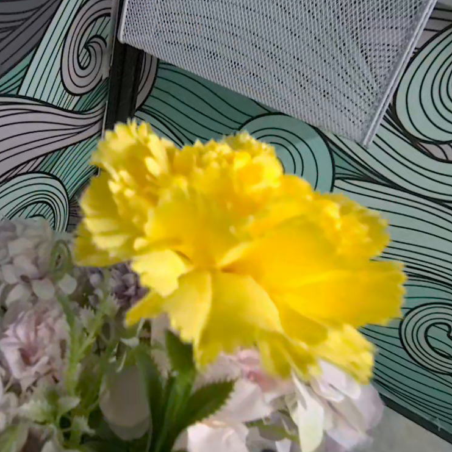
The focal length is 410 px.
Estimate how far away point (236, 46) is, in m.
0.397
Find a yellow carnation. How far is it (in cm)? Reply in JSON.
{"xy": [251, 252], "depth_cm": 7.6}
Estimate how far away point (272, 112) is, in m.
0.500
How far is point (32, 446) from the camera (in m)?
0.116
